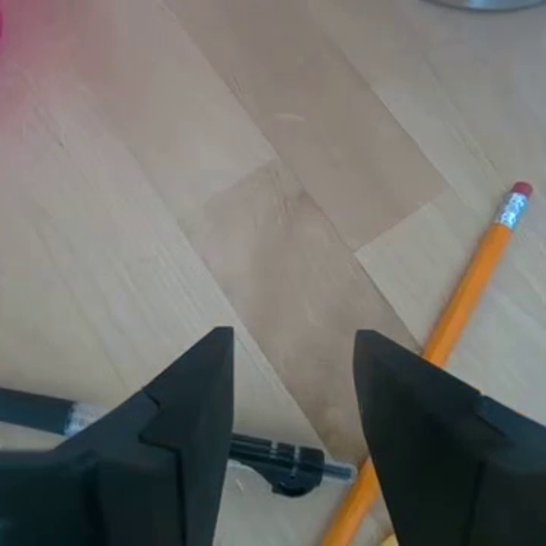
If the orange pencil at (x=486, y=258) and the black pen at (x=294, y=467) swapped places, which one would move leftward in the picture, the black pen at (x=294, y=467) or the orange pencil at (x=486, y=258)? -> the orange pencil
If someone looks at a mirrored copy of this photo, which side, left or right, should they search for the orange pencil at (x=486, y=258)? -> left
